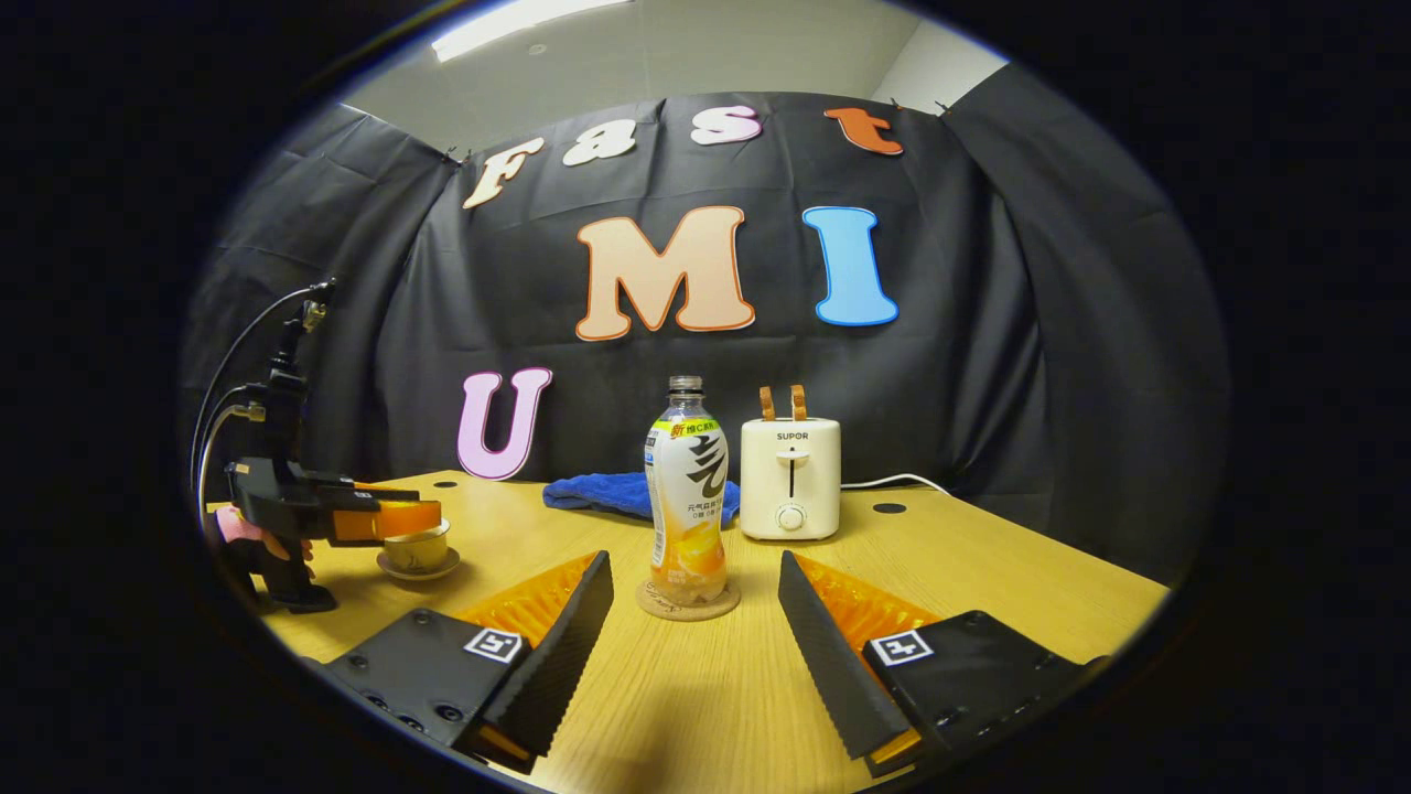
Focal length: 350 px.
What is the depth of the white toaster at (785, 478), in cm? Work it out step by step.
Actual span ≈ 12.6 cm
Opposite edges: (740, 478), (840, 478)
Span in pixels = 840 - 740 = 100 px
Distance from the camera = focal length · actual span / span in pixels = 350 · 12.6 / 100 = 44.1 cm
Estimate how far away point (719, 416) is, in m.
0.71
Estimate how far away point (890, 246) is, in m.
0.61
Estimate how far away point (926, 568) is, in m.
0.29
